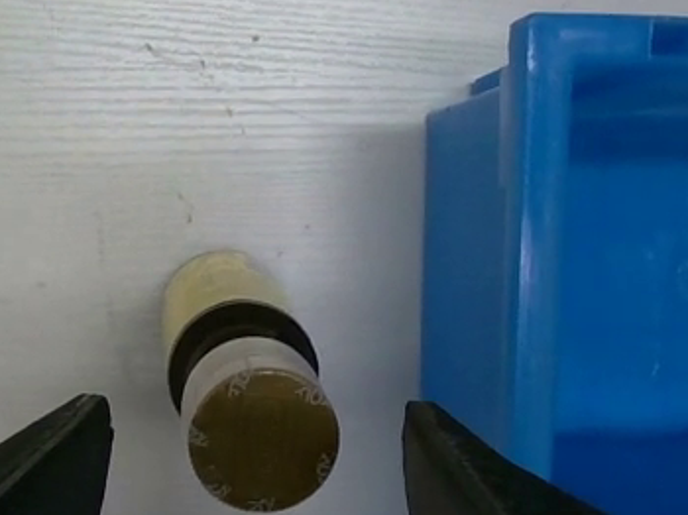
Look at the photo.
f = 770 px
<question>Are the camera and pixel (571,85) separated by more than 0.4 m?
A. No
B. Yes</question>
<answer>A. No</answer>
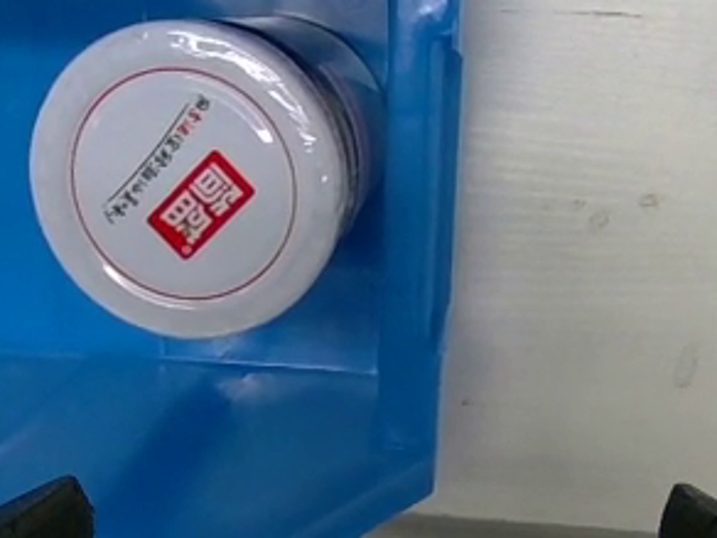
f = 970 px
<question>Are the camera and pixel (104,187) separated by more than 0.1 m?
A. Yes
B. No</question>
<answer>A. Yes</answer>
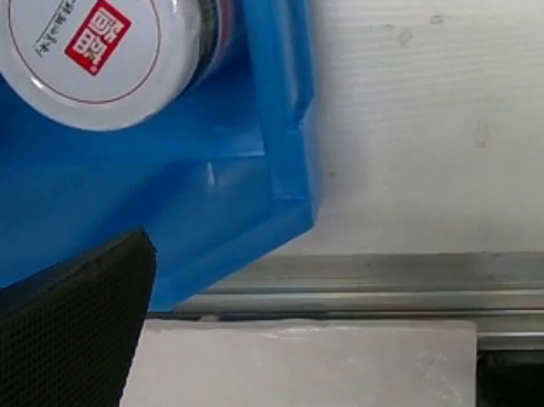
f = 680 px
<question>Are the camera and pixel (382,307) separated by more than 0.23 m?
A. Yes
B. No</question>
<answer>A. Yes</answer>
